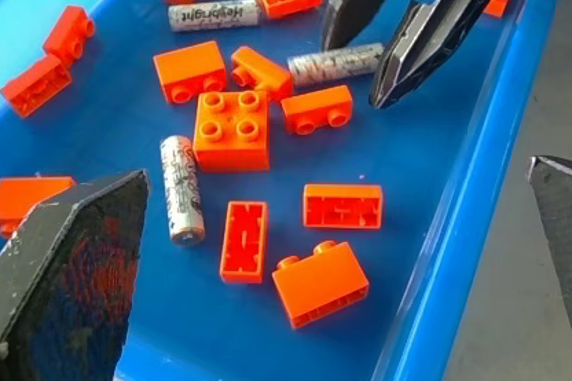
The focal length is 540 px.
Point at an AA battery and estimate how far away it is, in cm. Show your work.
Location: (219, 13)
Endpoints: (170, 19), (260, 11)
Size in pixels = sqrt((260 - 170)^2 + (19 - 11)^2) = 90 px
Physical size: about 4.3 cm
Distance from the camera = focal length * physical size / size in pixels = 540 * 4.3 / 90 = 25.8 cm
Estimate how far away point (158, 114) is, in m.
0.24
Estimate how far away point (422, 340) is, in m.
0.14
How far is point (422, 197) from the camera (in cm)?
21.1
